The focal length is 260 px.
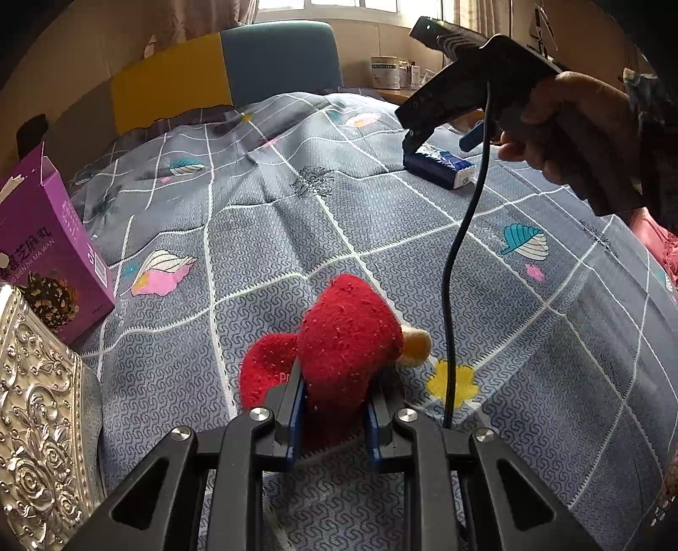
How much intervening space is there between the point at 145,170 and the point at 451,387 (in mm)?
523

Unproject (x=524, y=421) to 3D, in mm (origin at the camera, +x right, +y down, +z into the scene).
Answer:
(97, 64, 94)

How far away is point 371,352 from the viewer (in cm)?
8.6

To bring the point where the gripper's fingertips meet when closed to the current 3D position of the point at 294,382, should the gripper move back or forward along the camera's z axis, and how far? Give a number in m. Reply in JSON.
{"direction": "back", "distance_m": 0.040}

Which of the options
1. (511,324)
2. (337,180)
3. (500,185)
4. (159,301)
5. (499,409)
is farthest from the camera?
(500,185)

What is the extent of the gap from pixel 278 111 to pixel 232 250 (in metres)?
0.39

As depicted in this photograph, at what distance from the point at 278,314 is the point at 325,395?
7.5 cm

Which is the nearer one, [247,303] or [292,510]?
[292,510]

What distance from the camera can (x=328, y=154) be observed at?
27.5cm

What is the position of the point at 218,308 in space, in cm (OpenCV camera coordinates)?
(-7.2, 0.8, 15.2)

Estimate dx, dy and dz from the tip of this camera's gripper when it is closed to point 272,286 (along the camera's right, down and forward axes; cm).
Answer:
(-3.8, -4.1, 3.1)

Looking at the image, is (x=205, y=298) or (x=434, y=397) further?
(x=205, y=298)

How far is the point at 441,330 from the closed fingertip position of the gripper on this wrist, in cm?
6.4

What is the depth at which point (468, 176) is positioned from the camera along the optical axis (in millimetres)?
246

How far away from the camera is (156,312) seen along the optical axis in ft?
0.49

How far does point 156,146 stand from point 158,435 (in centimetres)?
54.9

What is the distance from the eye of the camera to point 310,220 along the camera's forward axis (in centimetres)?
20.1

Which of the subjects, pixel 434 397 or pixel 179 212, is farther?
pixel 179 212

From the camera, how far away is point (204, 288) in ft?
0.54

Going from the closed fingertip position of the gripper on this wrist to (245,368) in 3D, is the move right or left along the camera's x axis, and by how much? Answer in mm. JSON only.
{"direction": "left", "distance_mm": 40}

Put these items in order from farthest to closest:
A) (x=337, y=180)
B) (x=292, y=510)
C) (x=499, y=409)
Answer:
1. (x=337, y=180)
2. (x=499, y=409)
3. (x=292, y=510)

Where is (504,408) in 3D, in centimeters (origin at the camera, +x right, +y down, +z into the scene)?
(8.6, 5.6, 10.1)

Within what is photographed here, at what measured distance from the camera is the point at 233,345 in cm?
13.6

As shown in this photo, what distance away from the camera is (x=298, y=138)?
1.065 ft

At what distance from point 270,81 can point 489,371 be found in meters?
0.88

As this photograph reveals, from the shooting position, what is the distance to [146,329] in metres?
0.14

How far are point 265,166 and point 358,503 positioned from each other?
0.33 metres
